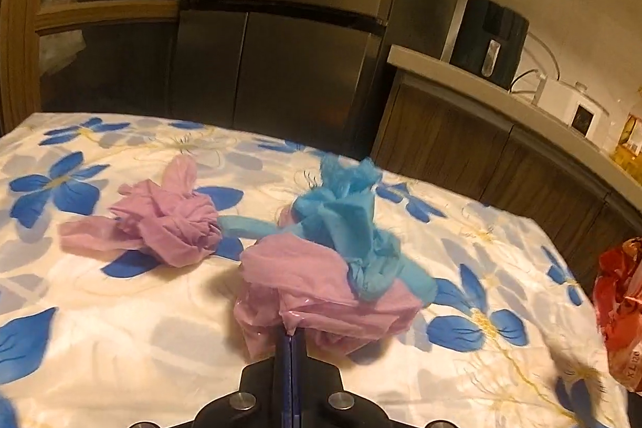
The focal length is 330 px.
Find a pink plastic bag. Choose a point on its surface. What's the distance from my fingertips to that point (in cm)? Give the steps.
Where the fingertips would meet: at (289, 343), depth ≈ 13.1 cm
Pink plastic bag: at (319, 293), depth ≈ 12.4 cm
Ahead = object depth - fingertip depth = 12.4 - 13.1 = -0.7 cm
Right of the fingertips ≈ 1.1 cm
Down from the fingertips ≈ -2.1 cm
Distance = sqrt(ahead^2 + right^2 + down^2) = sqrt((-0.7)^2 + 1.1^2 + (-2.1)^2) = 2.5 cm
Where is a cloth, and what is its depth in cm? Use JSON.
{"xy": [93, 335], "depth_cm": 12.6}
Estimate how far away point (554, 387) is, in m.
0.150
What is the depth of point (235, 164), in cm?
27.5
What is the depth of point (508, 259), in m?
0.288
